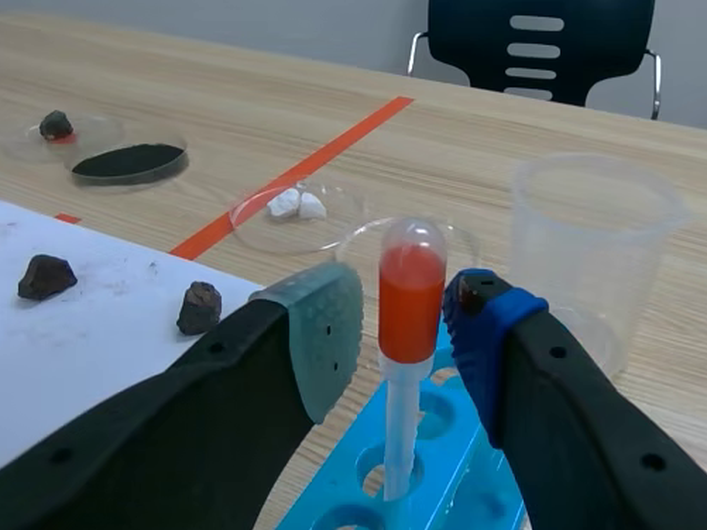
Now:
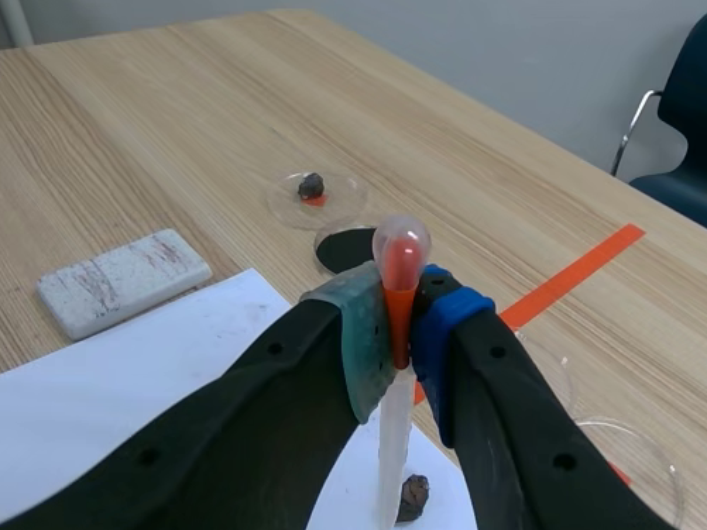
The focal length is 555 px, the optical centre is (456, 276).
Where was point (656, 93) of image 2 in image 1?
[423, 35]
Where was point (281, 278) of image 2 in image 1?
[32, 200]
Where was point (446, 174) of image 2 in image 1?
[210, 98]
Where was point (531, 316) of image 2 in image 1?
[313, 170]
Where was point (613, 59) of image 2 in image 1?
[376, 17]
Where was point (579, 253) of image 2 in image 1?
[353, 122]
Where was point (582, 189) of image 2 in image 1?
[349, 83]
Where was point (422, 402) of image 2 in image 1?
[210, 249]
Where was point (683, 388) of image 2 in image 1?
[467, 185]
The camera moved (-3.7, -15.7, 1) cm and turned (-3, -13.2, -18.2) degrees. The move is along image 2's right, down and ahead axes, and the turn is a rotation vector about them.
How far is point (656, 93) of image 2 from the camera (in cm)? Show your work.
In image 1: (423, 35)
Lens distortion: small
Corrected for the turn = (423, 35) rotated by (3, 13.2, 18.2) degrees = (637, 15)
Parallax in y = 15 - 93 = -78 px
Pixels from centre = 15 - 276 = -261 px
Depth = (focal length × move down - pixels from centre × move ahead) / parallax = (555 × (-15.7) - (-261) × 1) / (-78) = (-8713.5 - (-261)) / (-78) = -8452.5 / (-78) = 108.4 cm
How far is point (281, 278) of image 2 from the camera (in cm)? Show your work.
In image 1: (32, 200)
Lens distortion: too large to triangulate
Depth ≈ 43.4 cm
